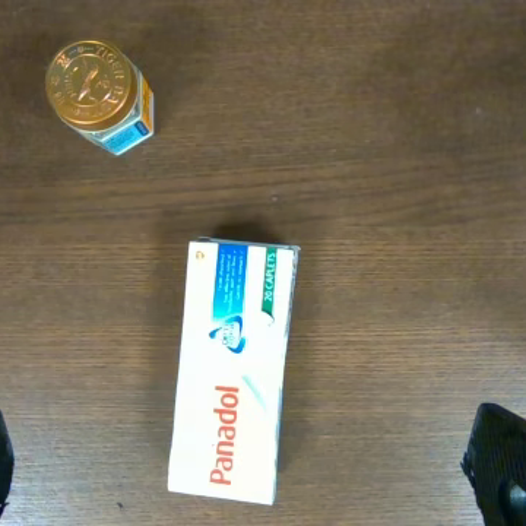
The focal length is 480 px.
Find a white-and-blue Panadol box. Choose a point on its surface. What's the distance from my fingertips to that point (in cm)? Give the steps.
Where the fingertips would meet: pixel (239, 432), depth ≈ 9.5 cm
White-and-blue Panadol box: pixel (240, 272), depth ≈ 22.3 cm
Ahead = object depth − fingertip depth = 22.3 − 9.5 = 12.8 cm
Right of the fingertips ≈ -0.1 cm
Down from the fingertips ≈ -3.0 cm
Straight-line distance = √(ahead² + right² + down²) = √(12.8² + (-0.1)² + (-3.0)²) = 13.1 cm
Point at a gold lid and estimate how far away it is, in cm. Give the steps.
Location: (91, 81)
Edges: (71, 44), (111, 125)
Size in the image = √((111 − 71)² + (125 − 44)²) = 90 px
Physical size ≈ 3.9 cm
Depth = focal length × physical size ÷ size in the image = 480 × 3.9 ÷ 90 = 20.8 cm
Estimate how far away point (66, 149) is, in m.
0.261
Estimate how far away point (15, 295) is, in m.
0.258
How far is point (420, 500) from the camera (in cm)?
24.5
